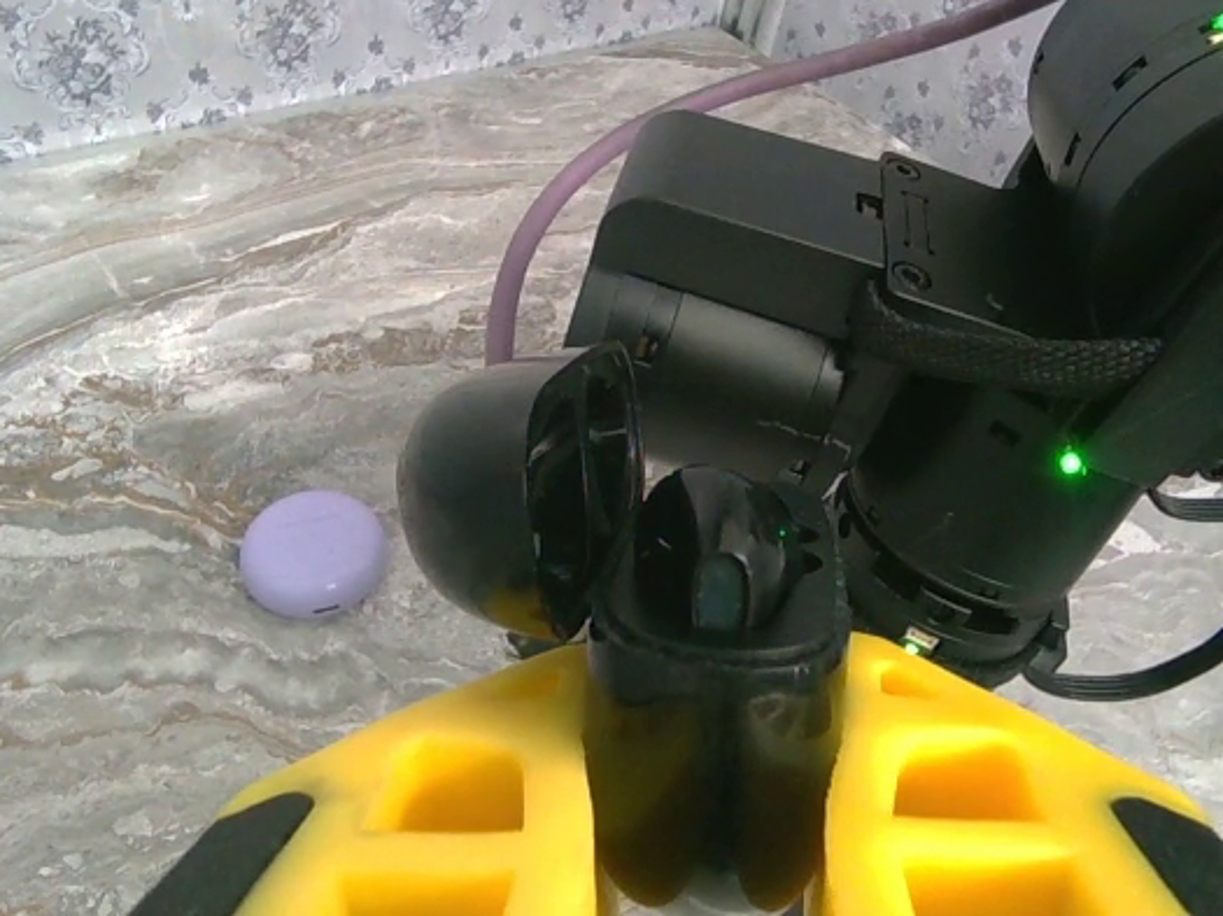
From this photo, how wide is the lilac round puck at column 313, row 555? Use a full sentence.
The lilac round puck at column 313, row 555 is roughly 49mm across.

What is the depth value of the lilac round puck at column 313, row 555? Use a full sentence.
The distance from the camera to the lilac round puck at column 313, row 555 is 322mm.

